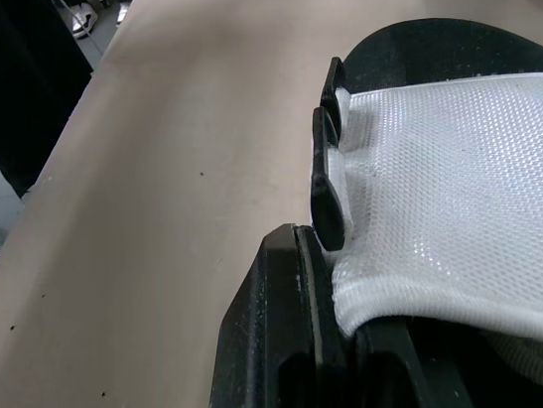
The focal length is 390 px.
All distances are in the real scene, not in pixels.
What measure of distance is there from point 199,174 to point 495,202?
13.8 cm

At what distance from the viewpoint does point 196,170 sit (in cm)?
19.1

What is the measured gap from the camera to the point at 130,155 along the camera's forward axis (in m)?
0.208

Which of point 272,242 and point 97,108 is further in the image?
point 97,108

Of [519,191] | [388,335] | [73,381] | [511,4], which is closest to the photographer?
[388,335]

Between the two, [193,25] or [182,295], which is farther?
[193,25]

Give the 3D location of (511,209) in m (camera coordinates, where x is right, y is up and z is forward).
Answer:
(0.047, -0.001, 0.075)

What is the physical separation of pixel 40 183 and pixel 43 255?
2.03 inches

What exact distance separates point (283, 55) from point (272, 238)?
0.187 m

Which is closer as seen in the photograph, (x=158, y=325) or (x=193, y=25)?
(x=158, y=325)

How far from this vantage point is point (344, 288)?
6.2 cm

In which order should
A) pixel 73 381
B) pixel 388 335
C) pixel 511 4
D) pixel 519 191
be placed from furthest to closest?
1. pixel 511 4
2. pixel 73 381
3. pixel 519 191
4. pixel 388 335

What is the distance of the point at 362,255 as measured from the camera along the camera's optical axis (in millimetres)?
67

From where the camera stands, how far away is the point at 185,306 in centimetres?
14.5

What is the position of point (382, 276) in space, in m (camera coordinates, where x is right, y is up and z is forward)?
(0.018, -0.012, 0.064)

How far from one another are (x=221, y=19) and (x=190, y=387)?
241mm

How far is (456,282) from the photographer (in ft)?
0.206

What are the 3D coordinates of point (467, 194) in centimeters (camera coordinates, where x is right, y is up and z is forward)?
(4.1, 0.2, 8.0)

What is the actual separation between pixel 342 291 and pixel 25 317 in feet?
0.492

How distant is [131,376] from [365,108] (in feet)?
0.380

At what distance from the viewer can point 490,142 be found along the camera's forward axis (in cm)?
9.2

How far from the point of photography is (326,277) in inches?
2.50

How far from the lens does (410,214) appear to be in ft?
0.247
